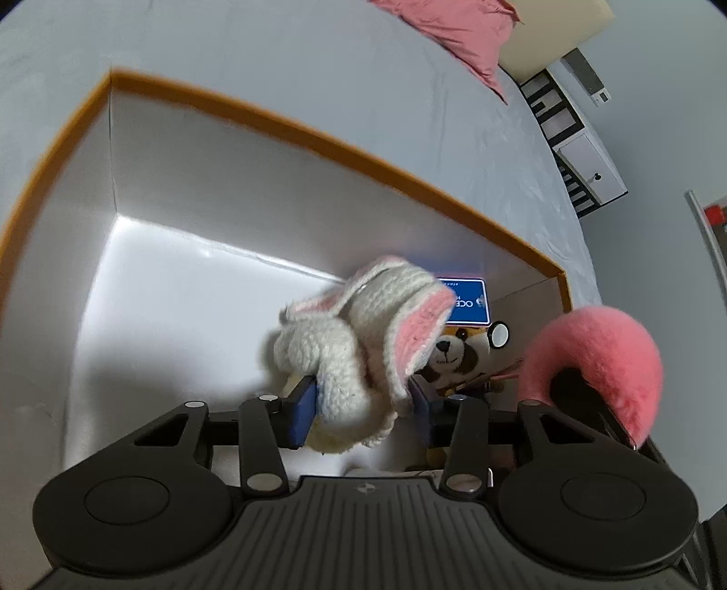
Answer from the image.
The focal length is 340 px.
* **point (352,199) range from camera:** 15 cm
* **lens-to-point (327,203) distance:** 15 cm
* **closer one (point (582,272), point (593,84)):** point (582,272)
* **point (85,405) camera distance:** 13 cm
